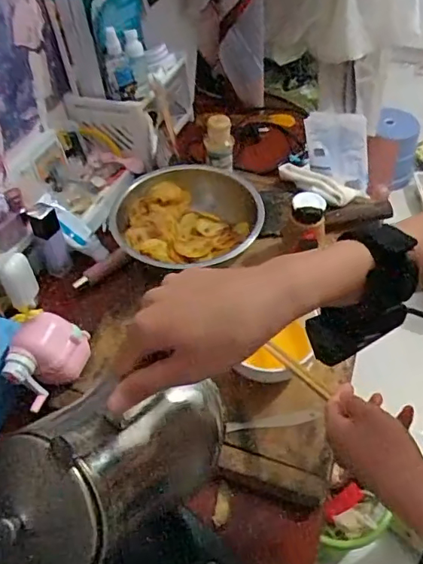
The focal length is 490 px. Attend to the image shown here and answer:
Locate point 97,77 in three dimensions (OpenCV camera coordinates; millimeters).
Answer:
(-204, -365, 874)

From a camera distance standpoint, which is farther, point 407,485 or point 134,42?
point 134,42

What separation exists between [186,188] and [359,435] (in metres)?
0.49

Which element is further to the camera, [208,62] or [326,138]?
[208,62]

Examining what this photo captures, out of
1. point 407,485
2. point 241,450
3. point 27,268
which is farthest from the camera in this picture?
point 27,268

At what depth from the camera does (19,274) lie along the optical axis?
0.68m

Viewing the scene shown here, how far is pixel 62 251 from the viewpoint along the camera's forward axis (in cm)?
75.6

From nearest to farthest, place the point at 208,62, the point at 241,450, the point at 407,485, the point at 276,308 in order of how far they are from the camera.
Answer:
the point at 276,308 → the point at 407,485 → the point at 241,450 → the point at 208,62

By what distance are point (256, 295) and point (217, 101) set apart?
94.3 cm

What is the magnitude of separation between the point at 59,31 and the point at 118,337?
1.712 feet

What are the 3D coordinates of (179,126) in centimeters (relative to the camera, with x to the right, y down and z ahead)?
(-6.8, -33.3, 104.8)

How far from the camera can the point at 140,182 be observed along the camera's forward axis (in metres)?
0.76

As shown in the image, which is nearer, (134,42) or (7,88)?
(7,88)

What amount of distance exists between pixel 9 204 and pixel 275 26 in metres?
0.79

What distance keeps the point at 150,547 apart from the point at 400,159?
1.92 meters

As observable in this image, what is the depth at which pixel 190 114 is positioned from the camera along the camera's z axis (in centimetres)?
106.6

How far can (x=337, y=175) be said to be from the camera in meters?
0.86

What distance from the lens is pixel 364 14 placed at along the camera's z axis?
1.09 m

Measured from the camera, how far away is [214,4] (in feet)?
3.35

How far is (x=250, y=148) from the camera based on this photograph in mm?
1030

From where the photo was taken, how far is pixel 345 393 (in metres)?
0.46

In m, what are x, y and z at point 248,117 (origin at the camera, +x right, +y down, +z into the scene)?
(0.078, -0.353, 1.045)

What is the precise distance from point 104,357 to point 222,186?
32.7 centimetres
